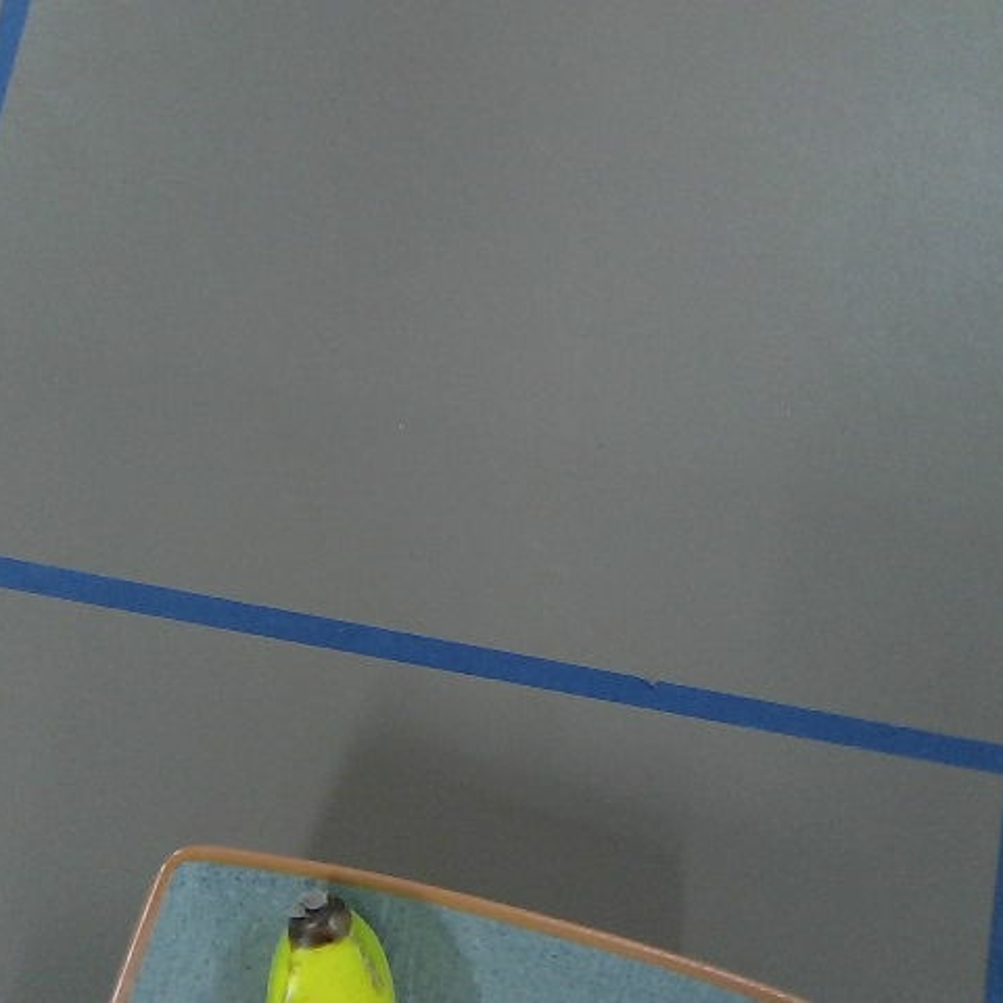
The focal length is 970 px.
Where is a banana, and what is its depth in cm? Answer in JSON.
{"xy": [331, 960], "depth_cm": 24.4}
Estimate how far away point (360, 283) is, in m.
0.351
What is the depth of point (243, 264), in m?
0.350
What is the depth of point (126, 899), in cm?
32.6
